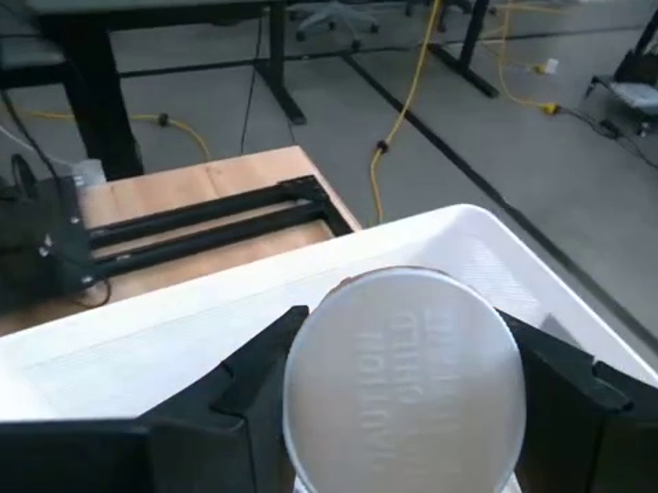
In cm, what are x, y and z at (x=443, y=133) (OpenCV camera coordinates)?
(64.8, -63.7, 246.0)

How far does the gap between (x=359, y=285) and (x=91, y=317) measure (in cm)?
23.3

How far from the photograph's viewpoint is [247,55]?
283.9 cm

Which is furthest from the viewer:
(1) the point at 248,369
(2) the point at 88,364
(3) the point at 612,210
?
(3) the point at 612,210

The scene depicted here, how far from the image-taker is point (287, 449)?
7.7 cm

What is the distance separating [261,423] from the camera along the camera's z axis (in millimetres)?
66

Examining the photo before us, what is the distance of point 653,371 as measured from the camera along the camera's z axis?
270 millimetres

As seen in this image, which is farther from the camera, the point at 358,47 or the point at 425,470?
the point at 358,47

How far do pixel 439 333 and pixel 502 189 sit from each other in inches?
89.32

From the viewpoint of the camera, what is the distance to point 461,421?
7.7 centimetres

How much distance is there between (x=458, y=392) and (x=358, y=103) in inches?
103.99

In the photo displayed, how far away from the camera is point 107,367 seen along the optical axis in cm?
29.4

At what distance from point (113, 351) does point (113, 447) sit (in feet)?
0.919

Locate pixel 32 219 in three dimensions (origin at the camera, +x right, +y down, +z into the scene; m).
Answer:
(-0.310, -0.028, 0.483)

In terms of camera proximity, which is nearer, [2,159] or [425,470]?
[425,470]

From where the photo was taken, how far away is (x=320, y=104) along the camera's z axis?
2512 mm

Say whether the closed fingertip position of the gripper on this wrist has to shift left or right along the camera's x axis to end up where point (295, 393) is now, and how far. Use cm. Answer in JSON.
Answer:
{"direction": "left", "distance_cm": 2.4}

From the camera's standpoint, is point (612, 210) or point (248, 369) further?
point (612, 210)

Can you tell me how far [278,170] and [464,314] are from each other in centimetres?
66.6

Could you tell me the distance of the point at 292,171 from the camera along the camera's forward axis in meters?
0.722

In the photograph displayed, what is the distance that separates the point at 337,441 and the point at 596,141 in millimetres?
3077

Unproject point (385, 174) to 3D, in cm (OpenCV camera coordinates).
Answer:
(27.8, -34.6, 212.5)

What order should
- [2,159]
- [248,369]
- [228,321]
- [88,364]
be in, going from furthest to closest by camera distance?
1. [2,159]
2. [228,321]
3. [88,364]
4. [248,369]

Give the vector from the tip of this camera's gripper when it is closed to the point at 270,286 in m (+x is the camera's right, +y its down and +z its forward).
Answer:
(-0.059, 0.010, 0.210)

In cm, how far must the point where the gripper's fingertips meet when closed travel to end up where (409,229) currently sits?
25.0

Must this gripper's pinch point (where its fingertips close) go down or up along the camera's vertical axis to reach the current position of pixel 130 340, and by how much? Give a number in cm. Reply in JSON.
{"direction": "down", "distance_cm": 4.1}

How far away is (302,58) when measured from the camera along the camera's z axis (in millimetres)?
2910
